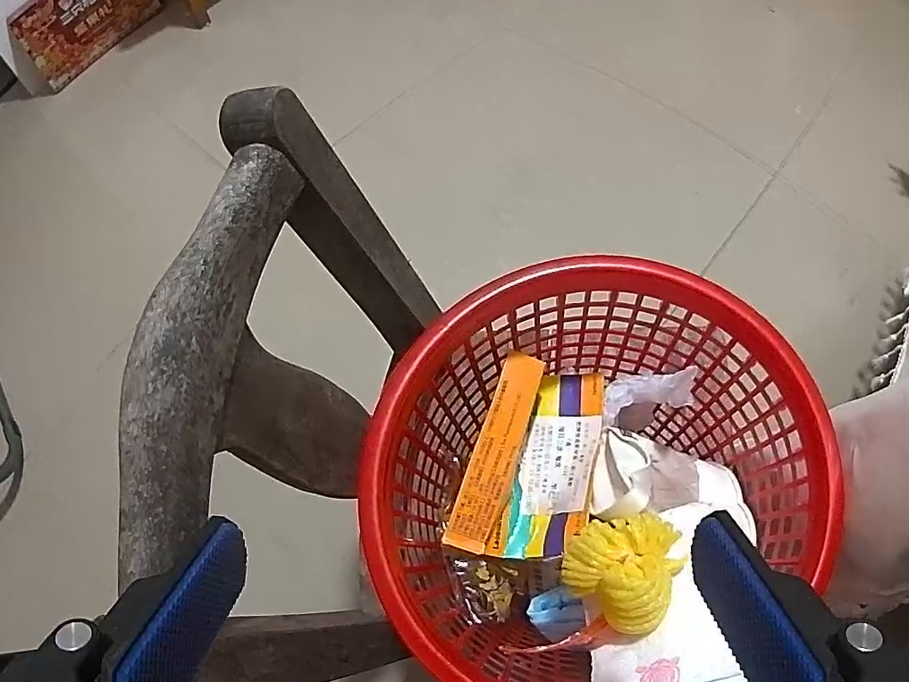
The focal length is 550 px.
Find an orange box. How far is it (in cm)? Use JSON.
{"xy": [491, 472], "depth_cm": 26.6}
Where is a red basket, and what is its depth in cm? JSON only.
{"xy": [614, 315], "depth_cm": 27.0}
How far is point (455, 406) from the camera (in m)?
0.271
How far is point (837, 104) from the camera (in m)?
0.861
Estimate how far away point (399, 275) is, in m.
0.332
